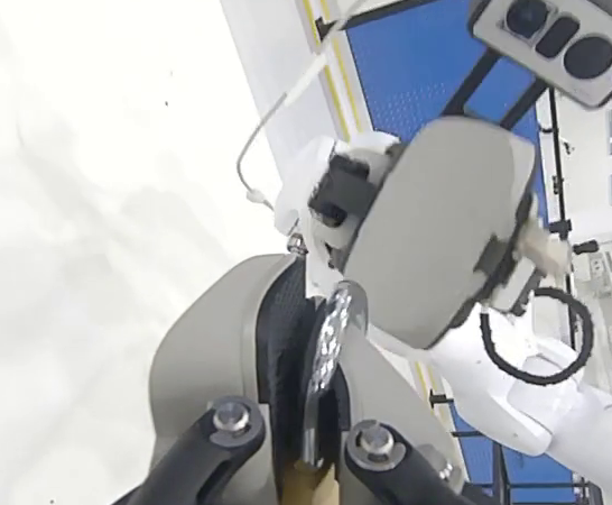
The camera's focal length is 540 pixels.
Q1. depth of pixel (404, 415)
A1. about 3.9 in

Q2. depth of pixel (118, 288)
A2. about 15.4 in

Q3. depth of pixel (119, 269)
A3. about 15.5 in

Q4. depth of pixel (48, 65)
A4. about 14.0 in

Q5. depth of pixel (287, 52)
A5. about 108.1 in

